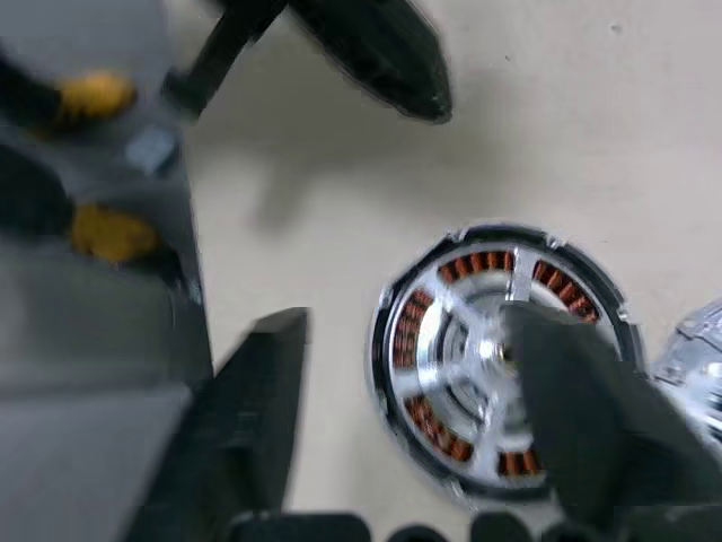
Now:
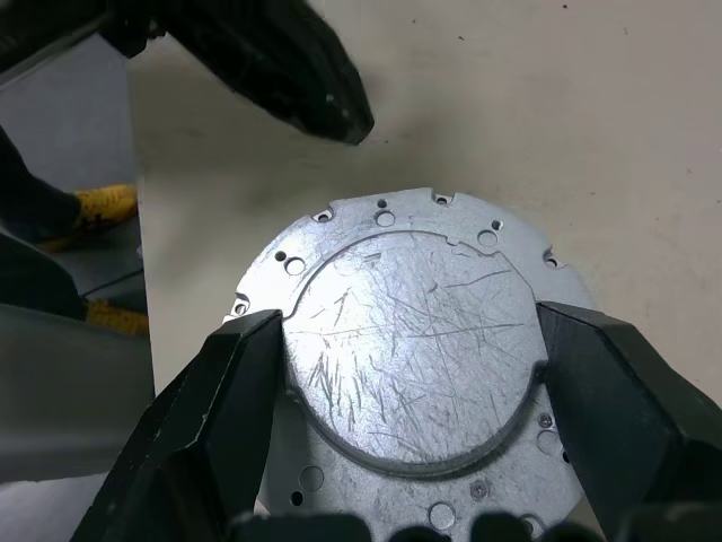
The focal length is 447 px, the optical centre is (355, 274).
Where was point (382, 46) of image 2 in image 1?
[447, 35]
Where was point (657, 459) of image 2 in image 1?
on the gripper
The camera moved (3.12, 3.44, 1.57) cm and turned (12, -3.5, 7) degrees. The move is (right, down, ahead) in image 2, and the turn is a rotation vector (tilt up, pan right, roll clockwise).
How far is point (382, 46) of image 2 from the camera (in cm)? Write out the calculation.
Same point in image 1: (447, 35)
Lens distortion: small
Without the rotation = (447, 35) rotated by (-12, 3.5, -7) degrees = (444, 132)
Parallax in y = 132 - 46 = 86 px
Pixels from centre = 132 - 274 = -142 px
Depth = (focal length * move down - pixels from centre * move ahead) / parallax = (447 * 3.44 - (-142) * 1.57) / 86 = (1537.68 - (-222.94)) / 86 = 1760.62 / 86 = 20.5 cm
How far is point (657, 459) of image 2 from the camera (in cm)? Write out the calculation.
Same point in image 1: it moves with the camera, so can't triangulate
Depth by eye ~ 6.2 cm
